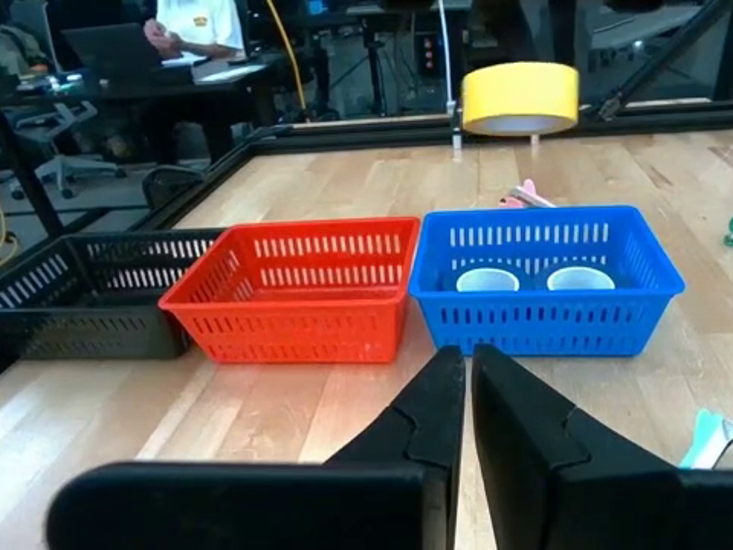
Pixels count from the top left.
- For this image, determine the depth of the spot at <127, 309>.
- About 327 mm
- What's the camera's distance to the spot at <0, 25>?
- About 2720 mm
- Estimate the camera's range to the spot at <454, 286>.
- About 369 mm
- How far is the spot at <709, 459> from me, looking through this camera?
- About 210 mm
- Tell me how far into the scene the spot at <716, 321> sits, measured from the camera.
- About 308 mm
